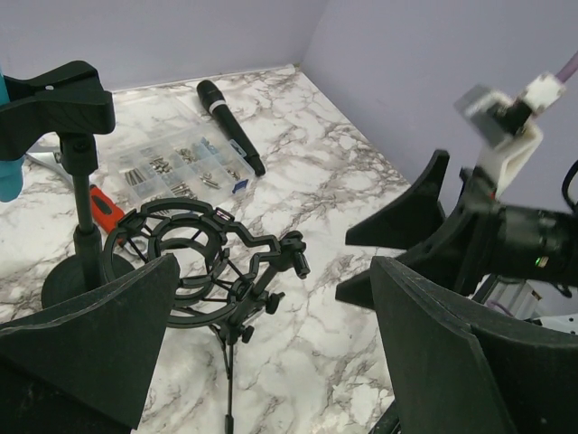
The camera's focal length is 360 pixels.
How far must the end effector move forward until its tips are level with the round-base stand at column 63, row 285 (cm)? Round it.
About 13 cm along the axis.

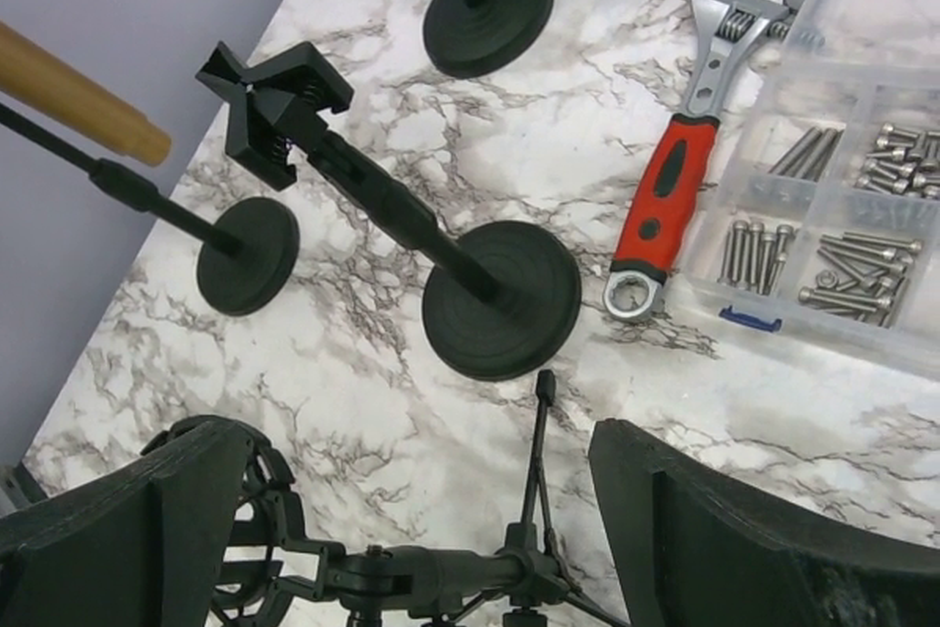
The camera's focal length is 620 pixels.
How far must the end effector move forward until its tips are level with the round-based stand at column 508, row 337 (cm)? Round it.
About 18 cm along the axis.

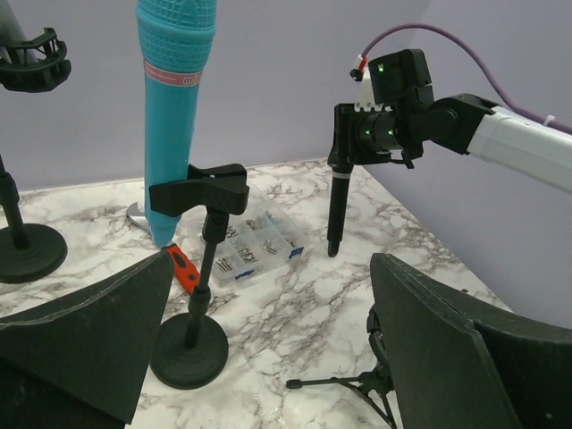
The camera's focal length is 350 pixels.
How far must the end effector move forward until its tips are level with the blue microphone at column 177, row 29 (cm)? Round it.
About 13 cm along the axis.

